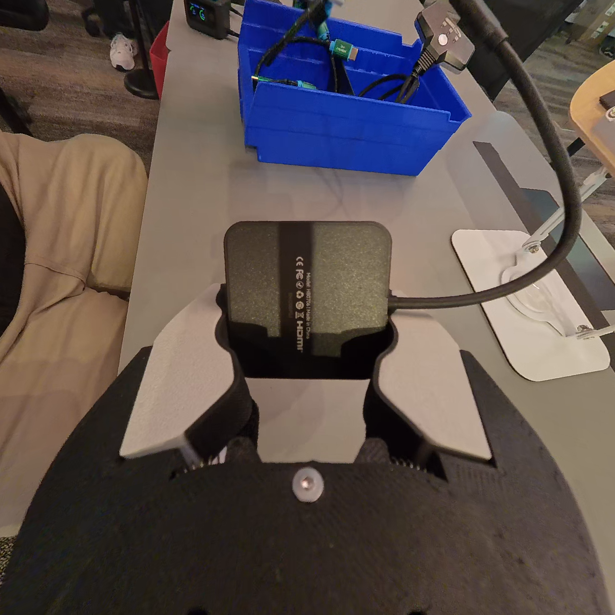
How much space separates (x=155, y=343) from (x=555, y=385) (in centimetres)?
42.1

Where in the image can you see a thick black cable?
(549, 150)

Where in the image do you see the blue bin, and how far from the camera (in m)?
(349, 133), 0.341 m

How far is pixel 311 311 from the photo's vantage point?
10.1cm

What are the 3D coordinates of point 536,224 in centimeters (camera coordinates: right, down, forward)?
(39.6, -14.4, 44.7)

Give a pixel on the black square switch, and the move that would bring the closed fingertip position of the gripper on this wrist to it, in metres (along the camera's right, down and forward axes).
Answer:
(307,266), offset (0.000, -0.005, -0.045)

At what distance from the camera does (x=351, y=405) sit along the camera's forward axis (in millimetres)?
249

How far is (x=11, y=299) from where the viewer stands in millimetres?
227

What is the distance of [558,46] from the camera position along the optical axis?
11.686ft

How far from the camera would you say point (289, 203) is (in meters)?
0.347

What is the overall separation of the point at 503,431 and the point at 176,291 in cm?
27.3

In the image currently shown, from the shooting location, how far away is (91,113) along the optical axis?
4.228 ft

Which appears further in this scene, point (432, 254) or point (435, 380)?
point (432, 254)

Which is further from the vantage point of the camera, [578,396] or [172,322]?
[578,396]

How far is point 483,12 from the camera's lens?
89 millimetres

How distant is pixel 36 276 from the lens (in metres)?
0.243

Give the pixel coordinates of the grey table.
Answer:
(193, 186)

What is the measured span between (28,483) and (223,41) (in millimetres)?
730

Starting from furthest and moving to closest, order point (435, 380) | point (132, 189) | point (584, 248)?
point (584, 248) > point (132, 189) > point (435, 380)

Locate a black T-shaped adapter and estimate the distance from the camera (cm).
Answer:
(442, 40), 37.3 cm

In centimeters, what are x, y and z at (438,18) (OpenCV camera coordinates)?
(18.9, -41.6, 37.2)

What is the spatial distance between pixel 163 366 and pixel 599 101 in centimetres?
44.6
